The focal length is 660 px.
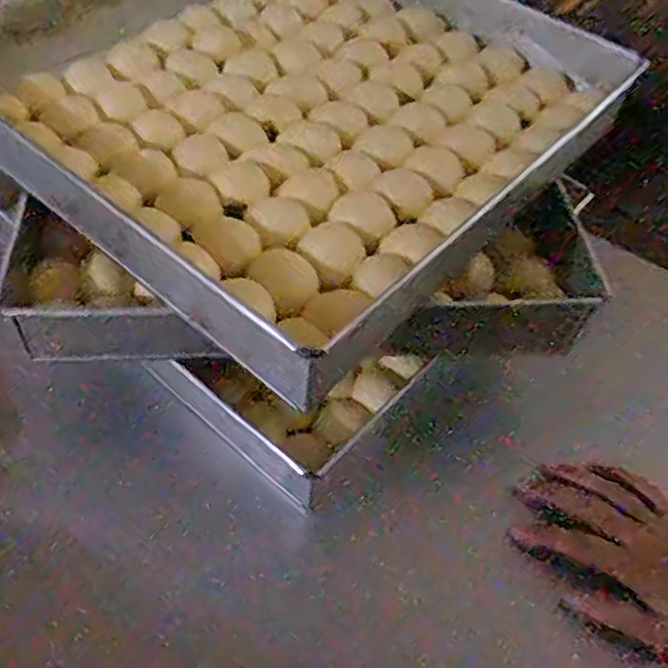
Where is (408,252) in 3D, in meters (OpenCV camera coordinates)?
(0.048, -0.053, 0.430)

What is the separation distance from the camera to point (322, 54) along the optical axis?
1.859 feet

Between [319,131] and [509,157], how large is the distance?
0.476ft

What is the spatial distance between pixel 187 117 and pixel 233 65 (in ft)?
0.264

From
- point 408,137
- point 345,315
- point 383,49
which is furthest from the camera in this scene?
point 383,49

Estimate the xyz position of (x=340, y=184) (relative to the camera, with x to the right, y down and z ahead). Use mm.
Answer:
(5, -106, 466)

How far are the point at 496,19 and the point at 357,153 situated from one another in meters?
0.204

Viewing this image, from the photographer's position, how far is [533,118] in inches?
20.94

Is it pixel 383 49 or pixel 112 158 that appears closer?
pixel 112 158

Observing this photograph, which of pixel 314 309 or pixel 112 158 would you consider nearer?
pixel 314 309

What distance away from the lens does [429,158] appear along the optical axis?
1.630ft

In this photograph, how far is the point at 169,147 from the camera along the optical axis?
18.62 inches

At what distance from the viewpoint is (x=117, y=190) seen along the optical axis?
1.461 feet

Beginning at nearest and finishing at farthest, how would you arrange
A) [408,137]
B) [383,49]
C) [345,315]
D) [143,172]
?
[345,315] → [143,172] → [408,137] → [383,49]

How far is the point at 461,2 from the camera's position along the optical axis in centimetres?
59.0

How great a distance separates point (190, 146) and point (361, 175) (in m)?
0.126

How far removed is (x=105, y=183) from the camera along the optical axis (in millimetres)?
444

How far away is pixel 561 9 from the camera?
0.536 m

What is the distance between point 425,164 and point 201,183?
0.550 feet

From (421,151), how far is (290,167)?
0.335ft

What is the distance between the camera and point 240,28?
23.13 inches

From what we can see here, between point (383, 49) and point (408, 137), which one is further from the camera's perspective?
point (383, 49)

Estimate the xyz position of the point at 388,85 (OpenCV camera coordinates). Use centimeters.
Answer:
(4.5, -20.4, 54.1)
